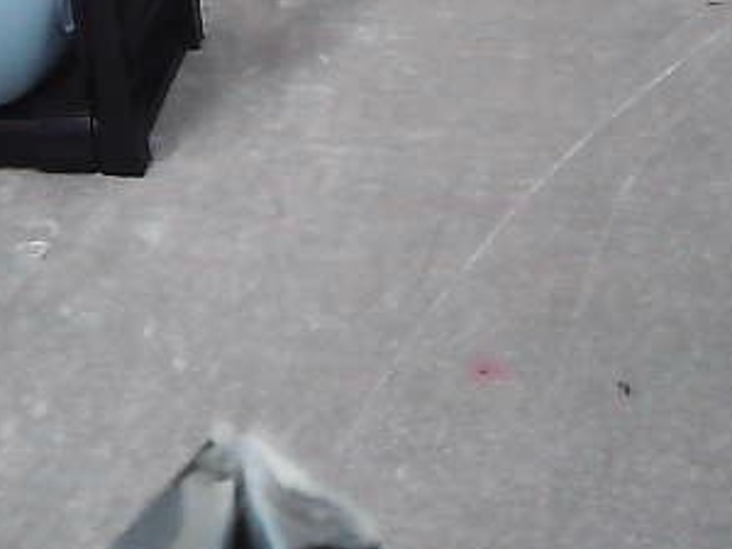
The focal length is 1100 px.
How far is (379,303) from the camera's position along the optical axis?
0.335m

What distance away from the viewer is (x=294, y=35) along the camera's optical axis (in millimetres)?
486

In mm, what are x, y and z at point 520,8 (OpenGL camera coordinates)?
(68, 118, -495)

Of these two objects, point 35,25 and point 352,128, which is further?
point 352,128

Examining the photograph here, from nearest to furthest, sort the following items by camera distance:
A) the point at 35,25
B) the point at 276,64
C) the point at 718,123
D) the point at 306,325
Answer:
the point at 306,325, the point at 35,25, the point at 718,123, the point at 276,64

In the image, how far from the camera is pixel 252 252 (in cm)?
35.8

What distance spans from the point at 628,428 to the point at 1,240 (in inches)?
8.32

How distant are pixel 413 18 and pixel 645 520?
0.939 ft

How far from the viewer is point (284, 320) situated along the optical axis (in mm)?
330

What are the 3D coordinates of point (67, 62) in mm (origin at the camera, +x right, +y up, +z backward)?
(-111, 79, -399)

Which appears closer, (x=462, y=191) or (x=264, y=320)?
(x=264, y=320)

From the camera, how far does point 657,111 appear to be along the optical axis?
41.7 centimetres

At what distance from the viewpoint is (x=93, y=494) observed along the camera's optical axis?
0.909 ft

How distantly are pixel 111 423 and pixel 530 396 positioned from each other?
0.114 metres

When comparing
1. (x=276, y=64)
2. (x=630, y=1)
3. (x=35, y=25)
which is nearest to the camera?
(x=35, y=25)

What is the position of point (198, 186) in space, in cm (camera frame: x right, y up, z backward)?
(-6.0, 3.2, -39.0)

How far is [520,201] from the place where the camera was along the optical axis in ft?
1.233

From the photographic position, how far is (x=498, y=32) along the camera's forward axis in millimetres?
478

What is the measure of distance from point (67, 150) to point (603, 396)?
0.211 meters

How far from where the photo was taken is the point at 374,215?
0.372 meters

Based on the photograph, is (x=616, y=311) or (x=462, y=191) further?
(x=462, y=191)

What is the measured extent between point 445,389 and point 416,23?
23.2 cm

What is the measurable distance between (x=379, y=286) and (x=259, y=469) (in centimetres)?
22.6
